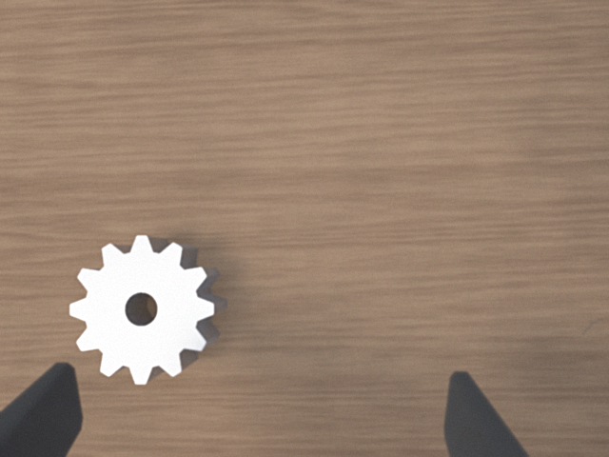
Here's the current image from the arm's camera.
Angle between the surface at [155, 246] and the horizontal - 90°
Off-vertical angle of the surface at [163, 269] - 90°
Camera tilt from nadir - 5°
